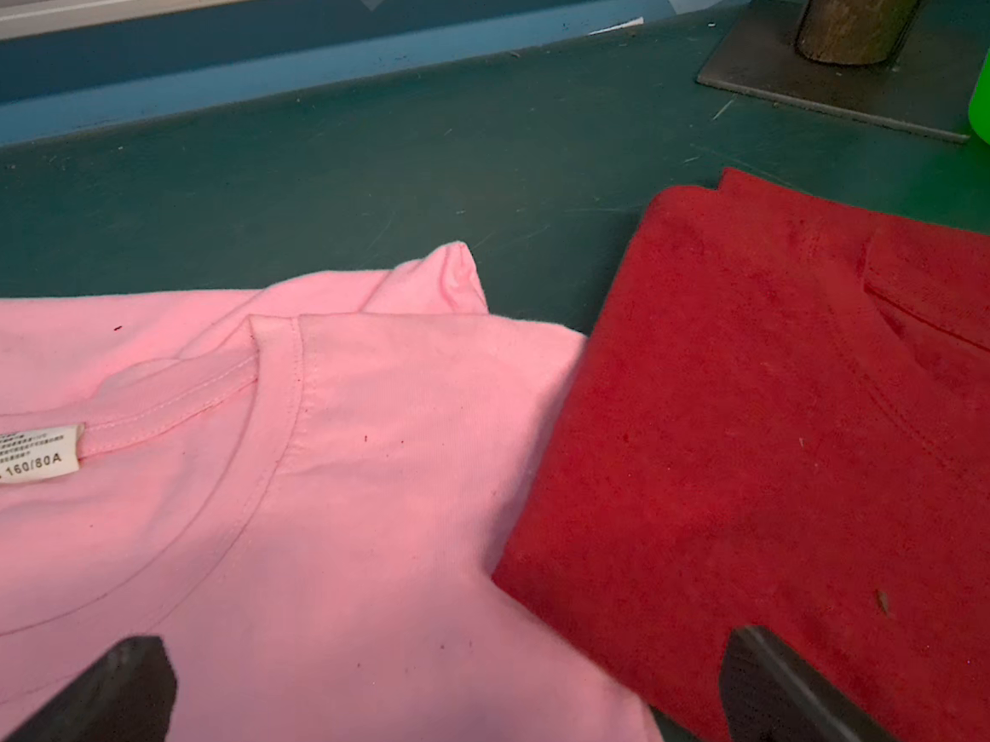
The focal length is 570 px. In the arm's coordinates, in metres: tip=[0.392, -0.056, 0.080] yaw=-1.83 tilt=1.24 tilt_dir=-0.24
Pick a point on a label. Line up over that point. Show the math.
Label: at (24, 457)
Spot straight below the gripper: (464, 695)
Error right in the picture ~ -0.145 m
Error up in the picture ~ 0.065 m
Picture right, in the arm's axes = (cos(yaw), sin(yaw)) = (cos(-1.83), sin(-1.83)) = (-0.256, -0.967)
Picture up, in the arm's axes = (-sin(yaw), cos(yaw)) = (0.967, -0.256)
Move = error right * picture right + error up * picture up = -0.145 * (-0.256, -0.967) + 0.065 * (0.967, -0.256) = (0.100, 0.124) m
New position = tip + move = (0.392, -0.056) + (0.100, 0.124) = (0.492, 0.068) m
Length of the move = sqrt(0.100**2 + 0.124**2) = 0.159 m
Lined up before moving (within 0.02 m)? 0.159 >= 0.02, so no
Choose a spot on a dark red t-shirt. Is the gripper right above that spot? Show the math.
Dark red t-shirt: at (819, 468)
Spot straight below the gripper: (464, 695)
Error right in the picture ~ 0.109 m
Error up in the picture ~ 0.054 m
Picture right, in the arm's axes = (cos(yaw), sin(yaw)) = (cos(-1.83), sin(-1.83)) = (-0.256, -0.967)
Picture up, in the arm's axes = (-sin(yaw), cos(yaw)) = (0.967, -0.256)
Move = error right * picture right + error up * picture up = 0.109 * (-0.256, -0.967) + 0.054 * (0.967, -0.256) = (0.024, -0.119) m
New position = tip + move = (0.392, -0.056) + (0.024, -0.119) = (0.416, -0.175) m
Length of the move = sqrt(0.024**2 + (-0.119)**2) = 0.121 m
Lined up (within 0.02 m)? 0.121 >= 0.02, so no
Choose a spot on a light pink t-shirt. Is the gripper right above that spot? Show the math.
Light pink t-shirt: at (279, 517)
Spot straight below the gripper: (464, 695)
Error right in the picture ~ -0.054 m
Error up in the picture ~ 0.043 m
Picture right, in the arm's axes = (cos(yaw), sin(yaw)) = (cos(-1.83), sin(-1.83)) = (-0.256, -0.967)
Picture up, in the arm's axes = (-sin(yaw), cos(yaw)) = (0.967, -0.256)
Move = error right * picture right + error up * picture up = -0.054 * (-0.256, -0.967) + 0.043 * (0.967, -0.256) = (0.055, 0.041) m
New position = tip + move = (0.392, -0.056) + (0.055, 0.041) = (0.447, -0.015) m
Length of the move = sqrt(0.055**2 + 0.041**2) = 0.069 m
Lined up (within 0.02 m)? 0.069 >= 0.02, so no
